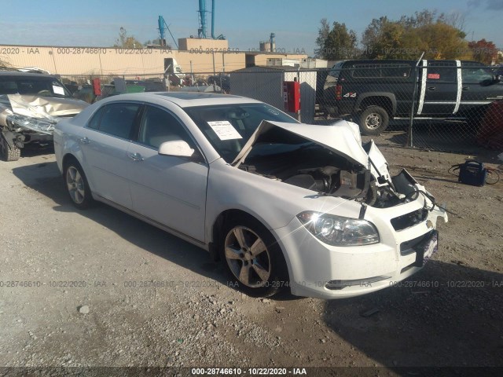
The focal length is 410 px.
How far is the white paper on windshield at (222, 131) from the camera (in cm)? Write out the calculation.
Edge pixels: (207, 122), (242, 137)
Physical size ≈ 36.6 cm
Apparent size = √((242 - 207)² + (137 - 122)²) = 38 px
Depth = focal length · physical size / apparent size = 410 · 36.6 / 38 = 394.9 cm
